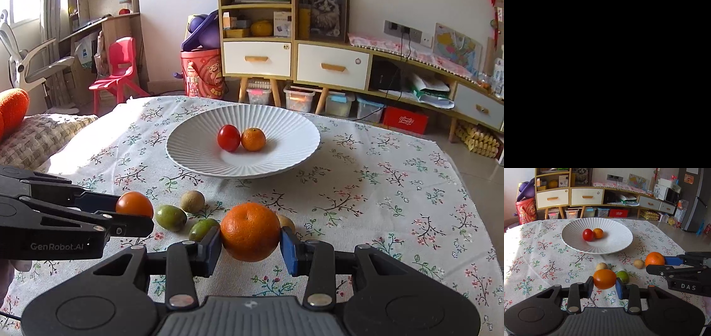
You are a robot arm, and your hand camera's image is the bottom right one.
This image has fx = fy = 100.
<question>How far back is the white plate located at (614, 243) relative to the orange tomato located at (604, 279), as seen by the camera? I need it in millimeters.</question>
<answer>It's 159 millimetres deeper.</answer>
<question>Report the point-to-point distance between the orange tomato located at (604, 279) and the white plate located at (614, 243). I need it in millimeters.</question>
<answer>roughly 172 millimetres</answer>
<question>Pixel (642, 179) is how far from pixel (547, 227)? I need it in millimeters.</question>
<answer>The distance is about 1667 millimetres.</answer>
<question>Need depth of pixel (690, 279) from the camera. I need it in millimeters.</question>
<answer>90 millimetres from the camera.</answer>
